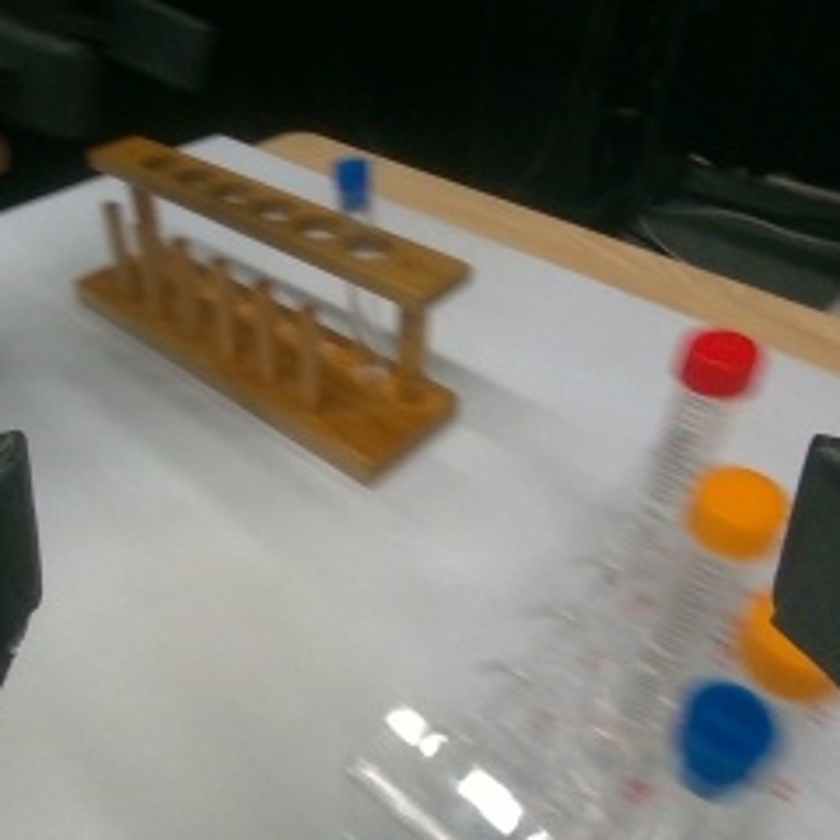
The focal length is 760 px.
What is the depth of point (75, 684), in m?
0.272
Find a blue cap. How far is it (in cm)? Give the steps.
Pixel: (729, 726)
Edges: (728, 684), (728, 789)
Apparent span = 789 − 684 = 105 px
Real span ≈ 1.8 cm
Depth = focal length × real span ÷ apparent span = 760 × 1.8 ÷ 105 = 13.0 cm
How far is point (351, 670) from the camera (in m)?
0.274
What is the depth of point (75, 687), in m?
0.272
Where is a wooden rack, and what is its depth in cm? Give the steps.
Pixel: (358, 404)
Edges: (229, 393), (303, 204)
Apparent span = √((303 − 229)² + (393 − 204)²) = 203 px
Real span ≈ 9.9 cm
Depth = focal length × real span ÷ apparent span = 760 × 9.9 ÷ 203 = 37.1 cm
